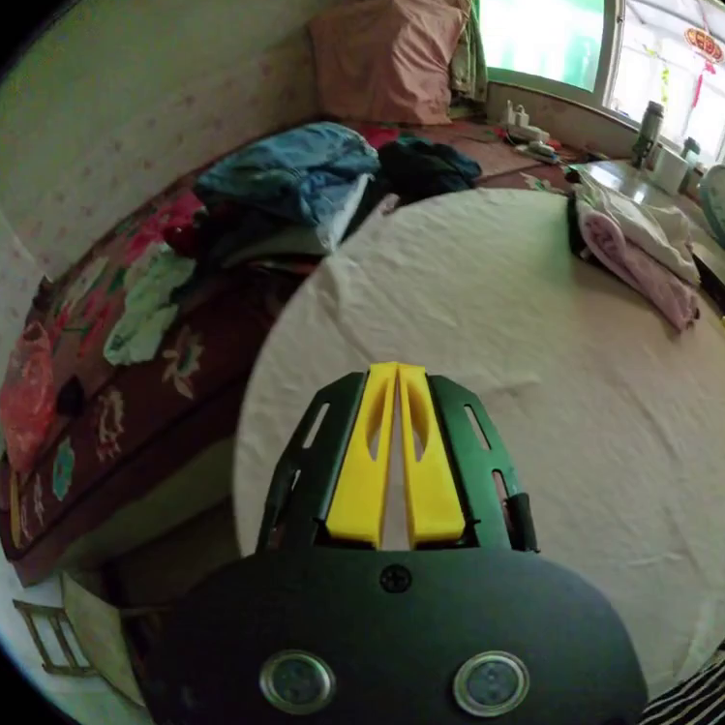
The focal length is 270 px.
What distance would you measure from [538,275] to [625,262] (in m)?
0.17

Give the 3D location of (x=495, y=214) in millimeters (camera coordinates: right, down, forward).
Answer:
(249, -292, 441)

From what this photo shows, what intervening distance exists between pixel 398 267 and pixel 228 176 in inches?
13.91

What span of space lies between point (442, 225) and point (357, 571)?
1.682 ft

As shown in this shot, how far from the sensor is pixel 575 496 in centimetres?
20.4

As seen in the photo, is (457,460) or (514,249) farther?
(514,249)

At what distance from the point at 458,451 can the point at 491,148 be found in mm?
1177

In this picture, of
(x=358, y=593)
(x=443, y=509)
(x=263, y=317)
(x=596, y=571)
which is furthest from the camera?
(x=263, y=317)

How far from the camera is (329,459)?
0.258 ft

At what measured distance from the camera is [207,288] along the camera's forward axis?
562mm

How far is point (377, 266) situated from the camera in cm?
41.0

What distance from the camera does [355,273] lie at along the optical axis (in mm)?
411

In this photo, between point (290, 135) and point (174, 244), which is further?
point (174, 244)

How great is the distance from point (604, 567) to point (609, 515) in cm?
5.9

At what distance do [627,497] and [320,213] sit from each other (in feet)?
1.87

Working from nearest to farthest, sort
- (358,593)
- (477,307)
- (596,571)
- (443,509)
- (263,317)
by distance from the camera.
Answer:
(358,593), (443,509), (596,571), (477,307), (263,317)

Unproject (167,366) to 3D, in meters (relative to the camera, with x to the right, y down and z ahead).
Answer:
(-0.398, 0.005, 0.480)

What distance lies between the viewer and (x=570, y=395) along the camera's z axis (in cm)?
25.7

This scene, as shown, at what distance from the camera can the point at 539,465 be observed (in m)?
0.23

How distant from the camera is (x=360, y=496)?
0.07 m

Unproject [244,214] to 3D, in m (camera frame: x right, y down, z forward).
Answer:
(-0.202, -0.243, 0.396)

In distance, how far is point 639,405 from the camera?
0.23m
